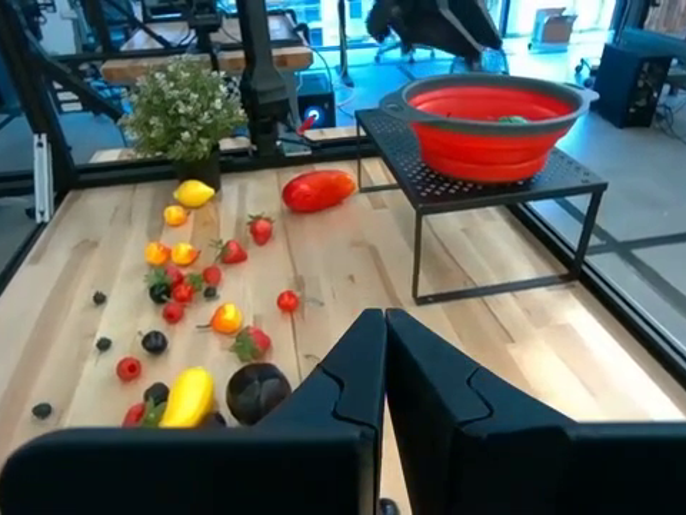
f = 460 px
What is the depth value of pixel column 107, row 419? Its depth is about 16.9in.
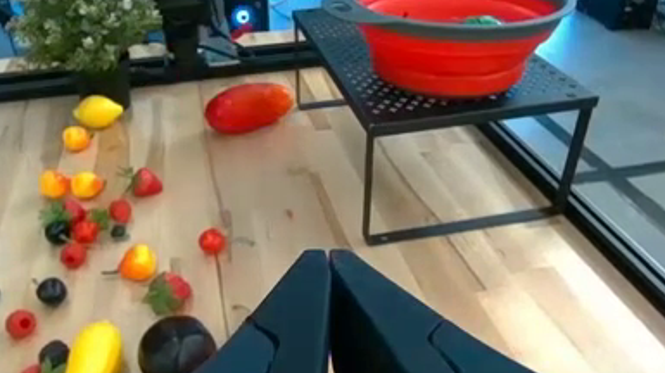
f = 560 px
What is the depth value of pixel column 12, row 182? Its depth is about 24.8in.
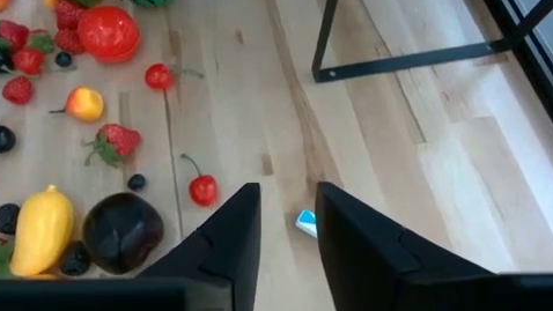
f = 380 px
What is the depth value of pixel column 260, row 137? Its depth is about 13.5in.
